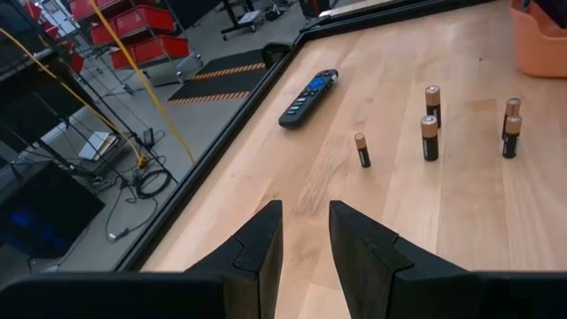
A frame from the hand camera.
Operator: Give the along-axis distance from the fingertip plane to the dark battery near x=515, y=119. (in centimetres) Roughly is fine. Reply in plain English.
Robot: The forward offset of the dark battery near x=515, y=119 from the gripper's fingertips along the gripper's pointing direction is 14 centimeters.
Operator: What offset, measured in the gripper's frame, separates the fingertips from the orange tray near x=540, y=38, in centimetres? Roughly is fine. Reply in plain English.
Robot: The TCP reaches the orange tray near x=540, y=38 after a tool-frame translation of 24 centimeters to the right, 7 centimeters up and 21 centimeters forward.
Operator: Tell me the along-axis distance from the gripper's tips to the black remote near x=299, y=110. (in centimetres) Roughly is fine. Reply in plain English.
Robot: The approach-axis offset between the TCP and the black remote near x=299, y=110 is 32 centimeters.
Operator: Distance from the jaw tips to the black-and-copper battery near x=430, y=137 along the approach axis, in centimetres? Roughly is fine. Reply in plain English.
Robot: The axial distance from the jaws to the black-and-copper battery near x=430, y=137 is 17 centimeters.
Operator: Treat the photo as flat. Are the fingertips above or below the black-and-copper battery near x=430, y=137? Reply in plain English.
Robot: In the photo, the fingertips are below the black-and-copper battery near x=430, y=137.
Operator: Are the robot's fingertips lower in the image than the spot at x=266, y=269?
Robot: No.
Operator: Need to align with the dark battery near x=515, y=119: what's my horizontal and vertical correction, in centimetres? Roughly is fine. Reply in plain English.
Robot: Lining the jaws up with the dark battery near x=515, y=119 requires a translation of 18 centimeters to the right and 1 centimeter up.
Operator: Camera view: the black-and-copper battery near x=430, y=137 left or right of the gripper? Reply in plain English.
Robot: Relative to my fingers, the black-and-copper battery near x=430, y=137 is on my right.
